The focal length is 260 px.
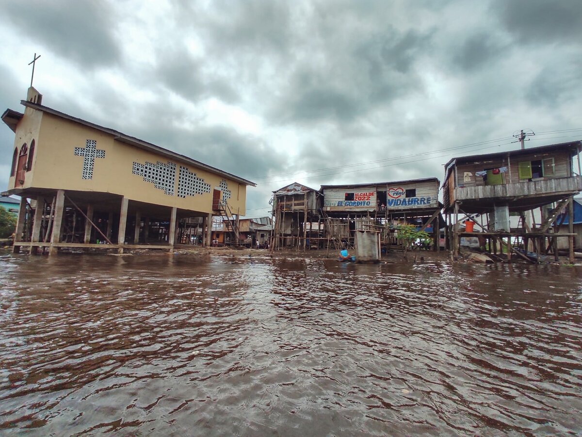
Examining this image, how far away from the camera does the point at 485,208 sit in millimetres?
21281

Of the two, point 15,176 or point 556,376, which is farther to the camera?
point 15,176

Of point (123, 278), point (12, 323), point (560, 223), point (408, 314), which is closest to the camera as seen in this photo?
point (12, 323)

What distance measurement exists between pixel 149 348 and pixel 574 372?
4.52 metres

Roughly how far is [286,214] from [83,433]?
27837 millimetres

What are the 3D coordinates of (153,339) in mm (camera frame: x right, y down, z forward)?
(-1683, 1486, 3252)

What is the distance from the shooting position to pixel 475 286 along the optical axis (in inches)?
308

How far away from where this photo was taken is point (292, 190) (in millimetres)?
28688

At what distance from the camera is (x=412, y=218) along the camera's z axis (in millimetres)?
31141

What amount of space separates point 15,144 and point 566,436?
86.5 ft

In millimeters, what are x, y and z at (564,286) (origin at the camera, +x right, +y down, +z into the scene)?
(8305, 2056, 8047)

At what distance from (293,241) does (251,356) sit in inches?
1043

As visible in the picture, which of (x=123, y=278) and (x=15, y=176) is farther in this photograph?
(x=15, y=176)

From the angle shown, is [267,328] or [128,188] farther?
[128,188]

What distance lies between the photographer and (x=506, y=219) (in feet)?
61.7

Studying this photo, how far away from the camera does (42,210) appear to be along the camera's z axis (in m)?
18.2

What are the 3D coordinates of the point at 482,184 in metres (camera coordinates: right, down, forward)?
(14.50, -2.58, 20.02)

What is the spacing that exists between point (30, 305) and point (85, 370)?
304cm

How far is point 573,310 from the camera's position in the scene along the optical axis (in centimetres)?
512

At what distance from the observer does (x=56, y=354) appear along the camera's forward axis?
2.76 meters

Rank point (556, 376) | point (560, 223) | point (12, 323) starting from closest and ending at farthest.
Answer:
1. point (556, 376)
2. point (12, 323)
3. point (560, 223)

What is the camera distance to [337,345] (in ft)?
10.8

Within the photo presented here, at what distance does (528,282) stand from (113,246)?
21.1 metres
